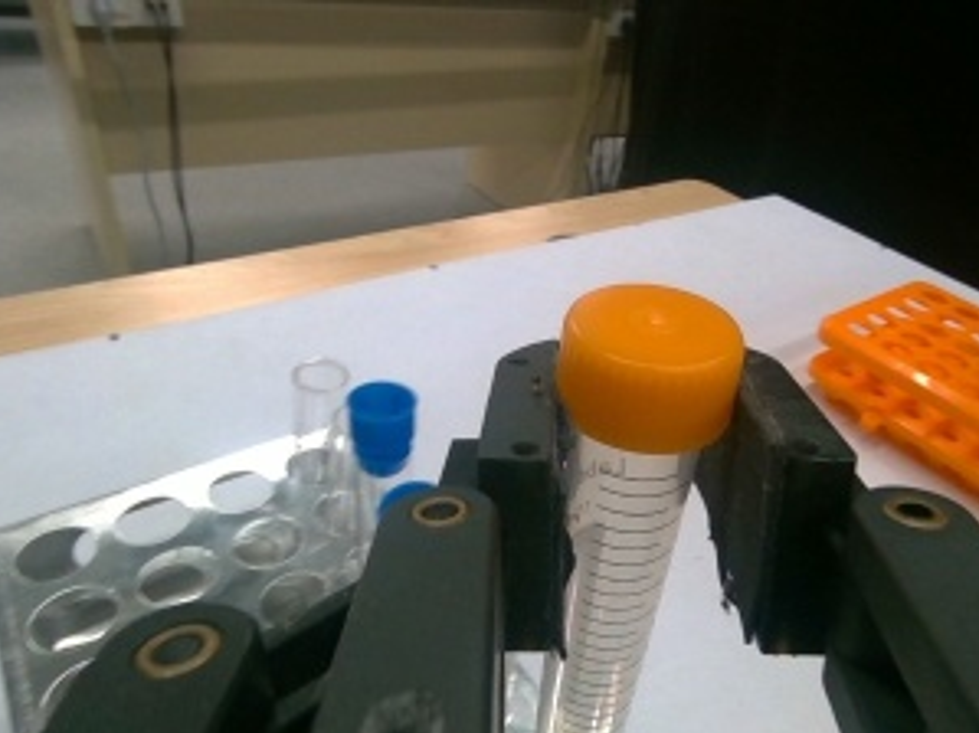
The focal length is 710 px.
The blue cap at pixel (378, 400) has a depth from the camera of 16.7 cm.
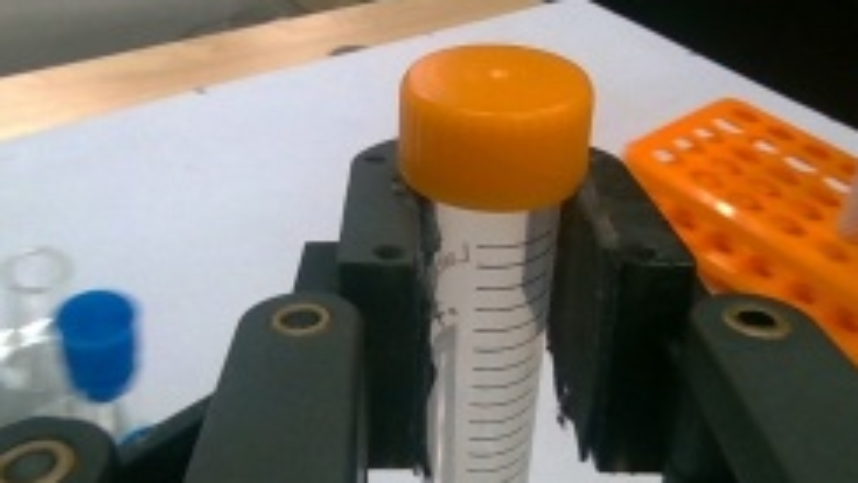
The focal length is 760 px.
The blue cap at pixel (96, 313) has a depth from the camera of 15.2 cm.
